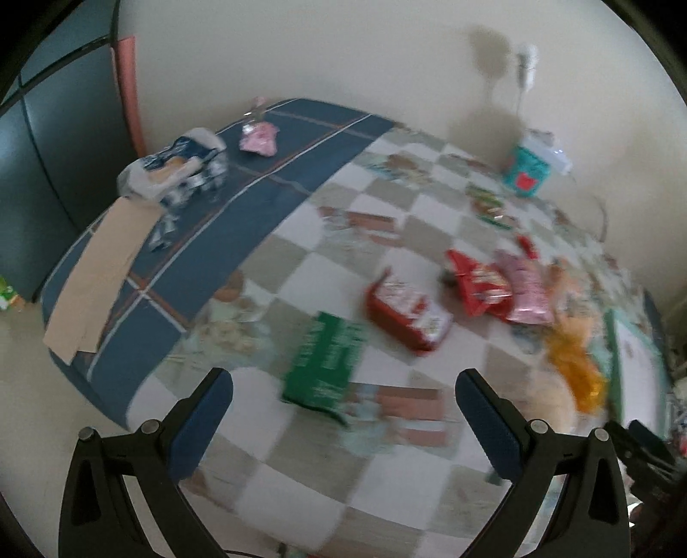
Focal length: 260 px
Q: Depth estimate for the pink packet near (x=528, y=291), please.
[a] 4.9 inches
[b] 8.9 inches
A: b
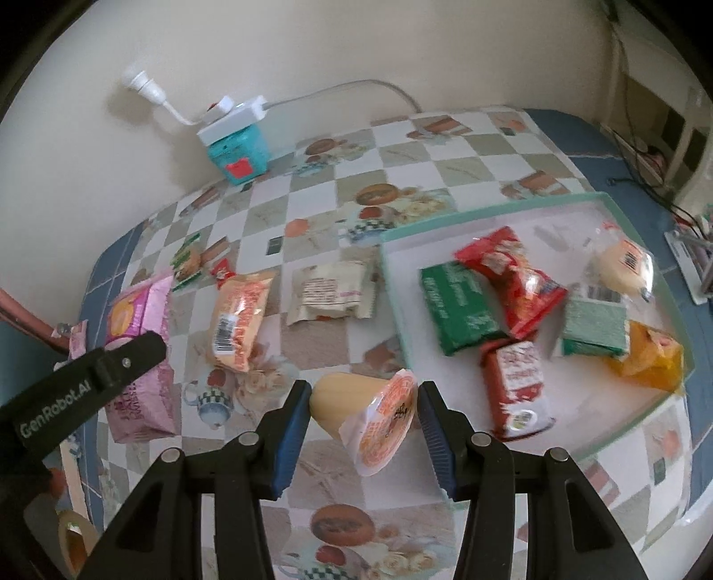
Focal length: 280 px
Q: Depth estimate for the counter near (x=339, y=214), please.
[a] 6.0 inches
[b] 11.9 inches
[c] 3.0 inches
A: b
